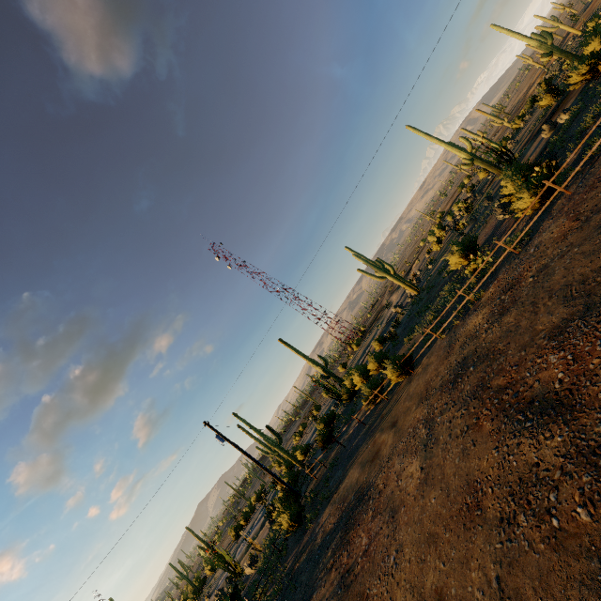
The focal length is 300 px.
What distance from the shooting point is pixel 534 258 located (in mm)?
10406

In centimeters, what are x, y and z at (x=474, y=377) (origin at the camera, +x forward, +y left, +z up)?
(898, -520, -229)

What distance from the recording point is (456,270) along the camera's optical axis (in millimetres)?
22672

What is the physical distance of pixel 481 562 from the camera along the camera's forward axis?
16.2ft

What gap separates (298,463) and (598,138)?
31.1 meters

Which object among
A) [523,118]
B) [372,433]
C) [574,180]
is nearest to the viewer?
[574,180]

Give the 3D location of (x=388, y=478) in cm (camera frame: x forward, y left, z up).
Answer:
(1059, -310, -627)

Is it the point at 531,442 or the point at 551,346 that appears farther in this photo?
the point at 551,346

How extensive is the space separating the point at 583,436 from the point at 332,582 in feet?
30.4

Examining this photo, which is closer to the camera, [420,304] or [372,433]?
[372,433]

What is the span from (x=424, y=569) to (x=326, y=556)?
7.11 m

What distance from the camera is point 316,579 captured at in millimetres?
10906

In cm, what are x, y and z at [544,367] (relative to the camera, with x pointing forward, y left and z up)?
(631, -512, -141)

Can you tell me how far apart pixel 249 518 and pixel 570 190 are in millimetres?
62155

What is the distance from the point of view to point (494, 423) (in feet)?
22.2

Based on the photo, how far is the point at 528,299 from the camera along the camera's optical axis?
8.91 m

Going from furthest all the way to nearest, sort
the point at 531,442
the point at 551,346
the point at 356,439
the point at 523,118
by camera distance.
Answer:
the point at 523,118, the point at 356,439, the point at 551,346, the point at 531,442

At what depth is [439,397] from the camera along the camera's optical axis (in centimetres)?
1053

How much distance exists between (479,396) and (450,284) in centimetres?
1386

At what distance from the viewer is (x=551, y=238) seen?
33.1 ft

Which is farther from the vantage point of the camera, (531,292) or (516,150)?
(516,150)

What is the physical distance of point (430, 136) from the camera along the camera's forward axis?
94.0ft

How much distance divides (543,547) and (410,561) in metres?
3.49
